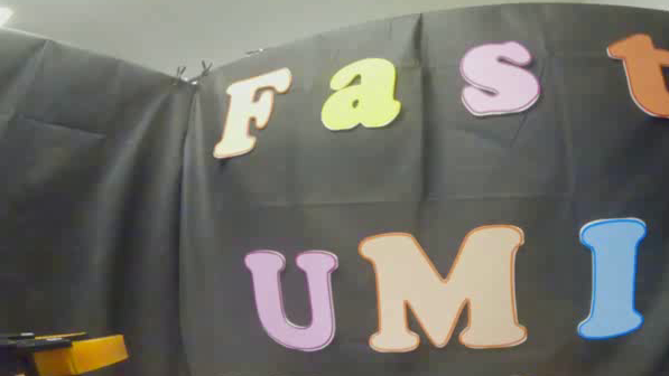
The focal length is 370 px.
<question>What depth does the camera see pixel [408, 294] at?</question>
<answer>75.8 centimetres</answer>
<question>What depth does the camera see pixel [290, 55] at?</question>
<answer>108.7 centimetres</answer>
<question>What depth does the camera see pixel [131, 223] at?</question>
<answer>100.3 centimetres</answer>
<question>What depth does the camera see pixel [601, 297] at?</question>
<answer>57.0 centimetres</answer>
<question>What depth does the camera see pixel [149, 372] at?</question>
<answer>89.4 centimetres</answer>
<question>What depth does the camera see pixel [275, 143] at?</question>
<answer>102.2 centimetres</answer>
